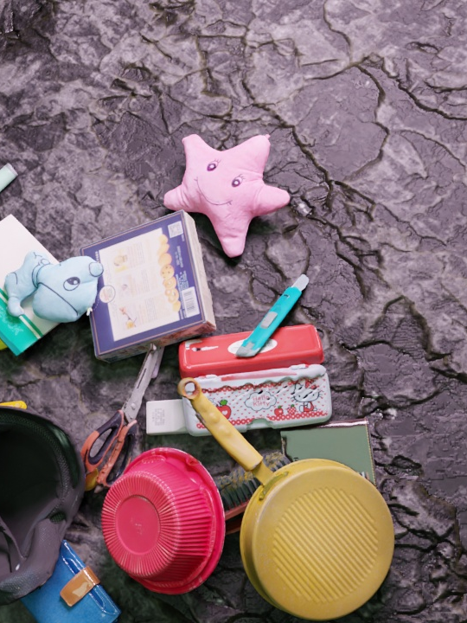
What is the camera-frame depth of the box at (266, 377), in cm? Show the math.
Edges: (179, 373), (328, 374)
Actual size across the view ≈ 20.4 cm
Size in the image = √((328 - 179)² + (374 - 373)²) = 149 px
Focal length ≈ 790 px
Distance = focal length · actual size / size in the image = 790 · 20.4 / 149 = 108.2 cm
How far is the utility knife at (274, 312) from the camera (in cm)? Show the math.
Edges: (308, 277), (242, 357)
Actual size across the view ≈ 14.5 cm
Size in the image = √((308 - 242)² + (357 - 277)²) = 104 px
Distance = focal length · actual size / size in the image = 790 · 14.5 / 104 = 110.1 cm
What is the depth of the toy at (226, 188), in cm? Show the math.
Edges: (164, 195), (290, 195)
Actual size across the view ≈ 18.9 cm
Size in the image = 290 - 164 = 126 px
Distance = focal length · actual size / size in the image = 790 · 18.9 / 126 = 118.5 cm
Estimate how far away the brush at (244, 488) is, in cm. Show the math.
Edges: (284, 454), (225, 532)
Actual size across the view ≈ 13.1 cm
Size in the image = √((284 - 225)² + (532 - 454)²) = 98 px
Distance = focal length · actual size / size in the image = 790 · 13.1 / 98 = 105.6 cm
